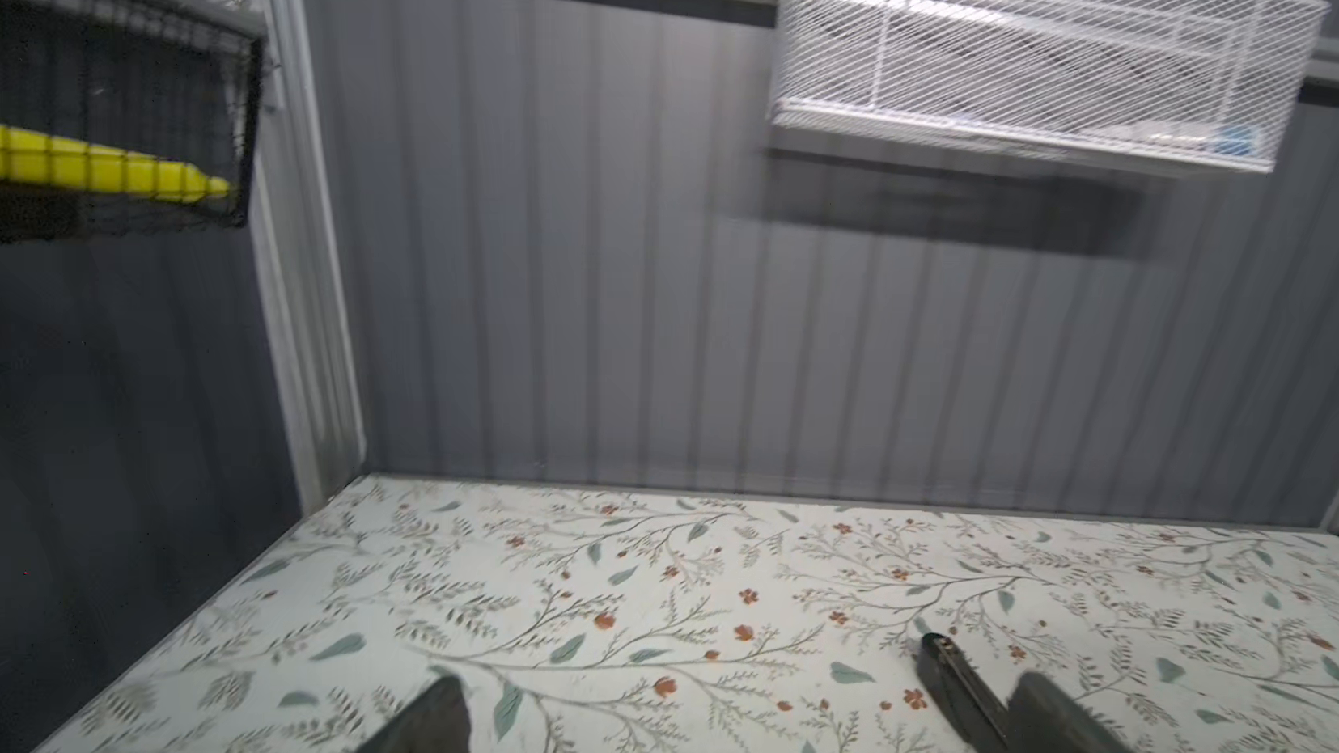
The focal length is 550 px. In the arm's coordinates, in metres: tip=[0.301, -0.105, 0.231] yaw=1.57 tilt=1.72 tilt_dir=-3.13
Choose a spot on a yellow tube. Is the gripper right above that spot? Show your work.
Yellow tube: at (118, 167)
Going straight down, the gripper lands: below the image
Error right in the image ≈ -0.249 m
Error up in the image ≈ 0.160 m
Image right, in the arm's axes = (cos(yaw), sin(yaw)) = (cos(1.57), sin(1.57)) = (0.001, 1.000)
Image up, in the arm's axes = (-sin(yaw), cos(yaw)) = (-1.000, 0.001)
Move = error right · image right + error up · image up = -0.249 · (0.001, 1.000) + 0.160 · (-1.000, 0.001) = (-0.160, -0.249) m
New position = tip + move = (0.301, -0.105) + (-0.160, -0.249) = (0.141, -0.354) m
Length of the move = √((-0.160)² + (-0.249)²) = 0.296 m
Lined up (within 0.02 m)? 0.296 ≥ 0.02, so no
